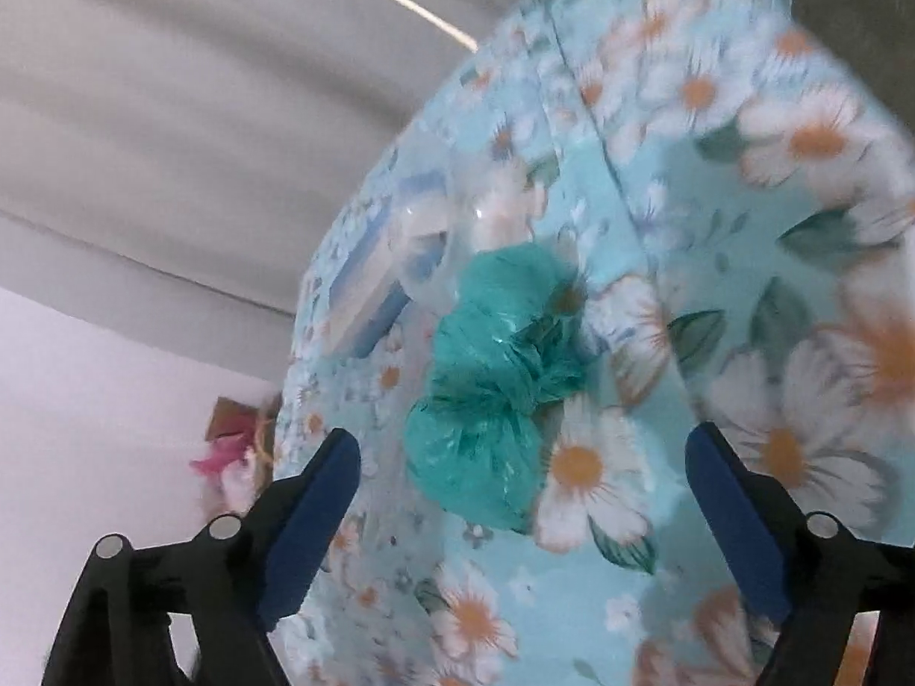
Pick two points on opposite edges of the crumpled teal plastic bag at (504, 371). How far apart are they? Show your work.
Physical size ≈ 11.0 cm
Endpoints: (452, 513), (550, 250)
Size in the image = sqrt((550 - 452)^2 + (513 - 250)^2) = 281 px
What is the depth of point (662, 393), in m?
0.156
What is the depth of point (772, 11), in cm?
17.3
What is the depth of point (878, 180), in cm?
11.8
